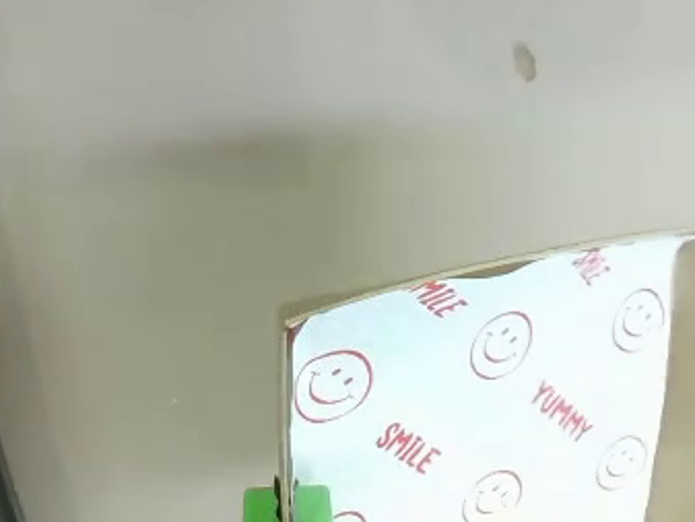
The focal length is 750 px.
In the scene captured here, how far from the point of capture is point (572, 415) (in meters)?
0.191

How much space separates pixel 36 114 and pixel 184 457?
170mm

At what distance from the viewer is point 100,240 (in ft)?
0.987

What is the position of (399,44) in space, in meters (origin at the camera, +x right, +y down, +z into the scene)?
(0.023, -0.092, 0.308)

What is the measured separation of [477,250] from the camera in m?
0.340

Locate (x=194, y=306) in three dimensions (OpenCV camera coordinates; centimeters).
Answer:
(-6.6, 1.9, 31.8)

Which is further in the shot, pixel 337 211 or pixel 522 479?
pixel 337 211

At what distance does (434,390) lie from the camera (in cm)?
16.9

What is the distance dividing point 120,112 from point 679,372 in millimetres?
227

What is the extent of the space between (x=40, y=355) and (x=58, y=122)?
0.103 m

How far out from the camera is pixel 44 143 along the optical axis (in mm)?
285

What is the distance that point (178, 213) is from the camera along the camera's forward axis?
306 mm

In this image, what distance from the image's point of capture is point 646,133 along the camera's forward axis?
0.345 metres

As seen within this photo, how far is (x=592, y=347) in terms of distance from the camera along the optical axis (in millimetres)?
188

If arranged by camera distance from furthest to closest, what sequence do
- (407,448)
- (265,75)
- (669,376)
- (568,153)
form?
1. (568,153)
2. (265,75)
3. (669,376)
4. (407,448)

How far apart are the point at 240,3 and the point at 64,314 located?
151 mm

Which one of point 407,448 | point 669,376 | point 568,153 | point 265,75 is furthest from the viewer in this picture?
point 568,153

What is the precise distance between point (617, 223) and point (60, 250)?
261 mm

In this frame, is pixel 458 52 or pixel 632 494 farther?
pixel 458 52

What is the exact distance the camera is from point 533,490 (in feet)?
0.628

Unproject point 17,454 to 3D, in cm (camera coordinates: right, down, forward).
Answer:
(-15.4, 9.0, 31.7)

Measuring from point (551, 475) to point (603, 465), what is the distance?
1.9 centimetres
